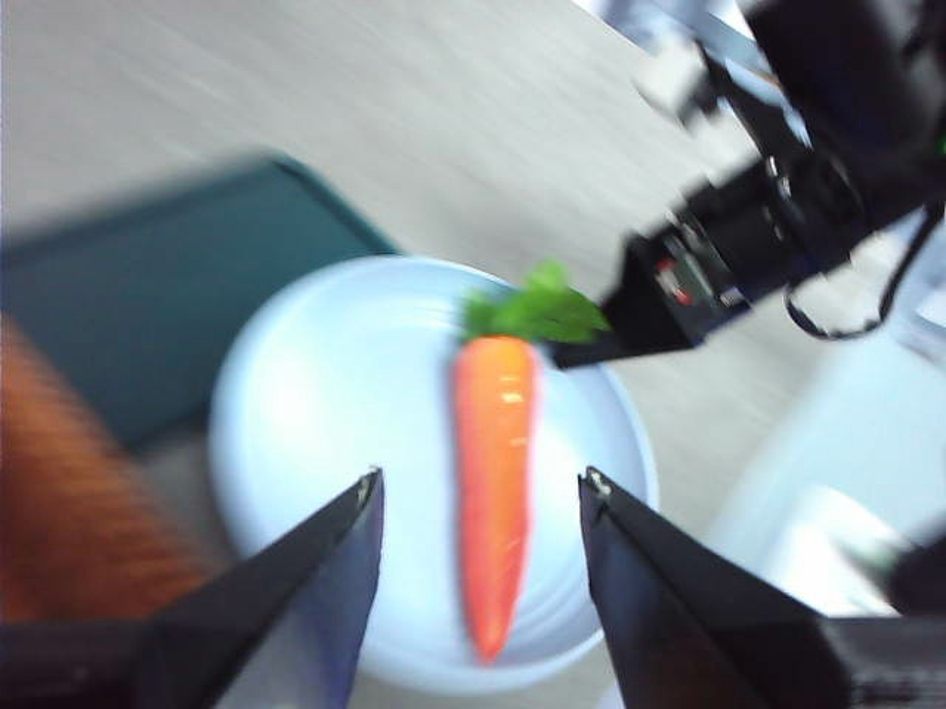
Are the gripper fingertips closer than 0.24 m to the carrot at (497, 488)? Yes.
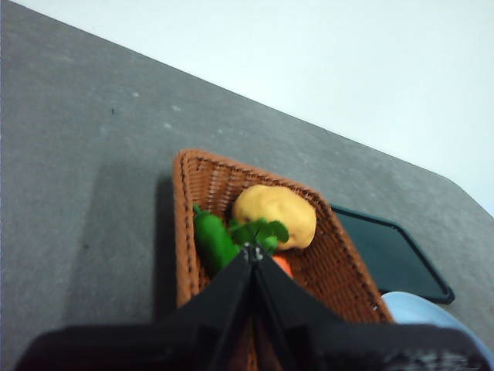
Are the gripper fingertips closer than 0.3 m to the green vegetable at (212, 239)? Yes.
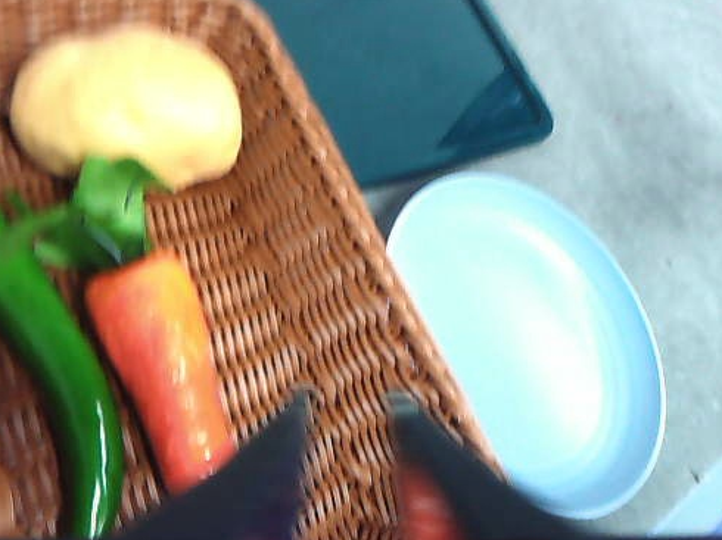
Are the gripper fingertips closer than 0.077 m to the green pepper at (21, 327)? No.
